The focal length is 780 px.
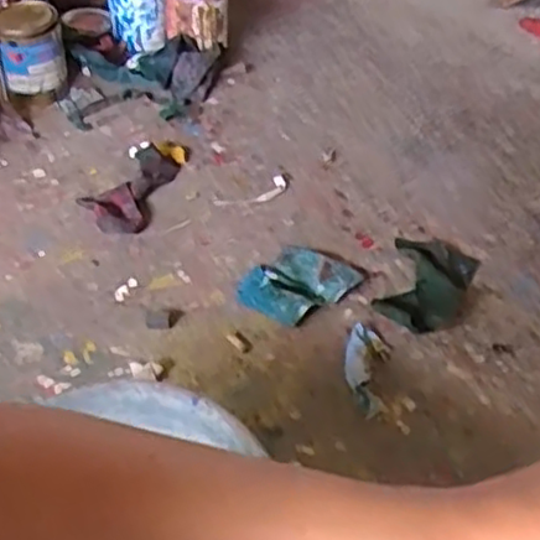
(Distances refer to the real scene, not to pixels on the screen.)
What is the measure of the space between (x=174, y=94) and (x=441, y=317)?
0.58m

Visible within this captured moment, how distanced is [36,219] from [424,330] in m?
0.52

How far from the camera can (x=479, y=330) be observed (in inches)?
37.00

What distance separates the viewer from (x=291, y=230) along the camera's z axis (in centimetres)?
105.0

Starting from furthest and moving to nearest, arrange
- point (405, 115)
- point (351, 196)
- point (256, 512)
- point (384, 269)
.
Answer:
1. point (405, 115)
2. point (351, 196)
3. point (384, 269)
4. point (256, 512)

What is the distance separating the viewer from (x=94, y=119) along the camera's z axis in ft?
3.99

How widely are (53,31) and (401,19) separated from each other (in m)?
0.71

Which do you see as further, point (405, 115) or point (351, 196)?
point (405, 115)

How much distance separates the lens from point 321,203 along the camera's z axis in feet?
3.60

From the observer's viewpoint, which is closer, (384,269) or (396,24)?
(384,269)

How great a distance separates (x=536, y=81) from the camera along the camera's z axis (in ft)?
4.49

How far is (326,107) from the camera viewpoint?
1.27m

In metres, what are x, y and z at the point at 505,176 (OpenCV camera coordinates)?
(0.341, -0.137, 1.165)

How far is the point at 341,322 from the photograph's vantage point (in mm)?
918

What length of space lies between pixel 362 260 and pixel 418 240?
8.6 cm

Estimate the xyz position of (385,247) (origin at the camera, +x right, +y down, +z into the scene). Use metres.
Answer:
(0.150, -0.031, 1.041)

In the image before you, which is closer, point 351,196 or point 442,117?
point 351,196

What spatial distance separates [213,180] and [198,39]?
0.971ft

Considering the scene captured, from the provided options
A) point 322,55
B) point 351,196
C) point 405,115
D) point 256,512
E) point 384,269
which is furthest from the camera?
point 322,55

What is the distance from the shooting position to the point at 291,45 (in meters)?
1.42

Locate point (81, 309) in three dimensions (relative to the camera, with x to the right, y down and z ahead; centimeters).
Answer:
(-22.6, 4.7, 93.1)

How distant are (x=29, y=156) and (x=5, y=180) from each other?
0.05 meters

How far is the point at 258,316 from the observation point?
0.93 meters
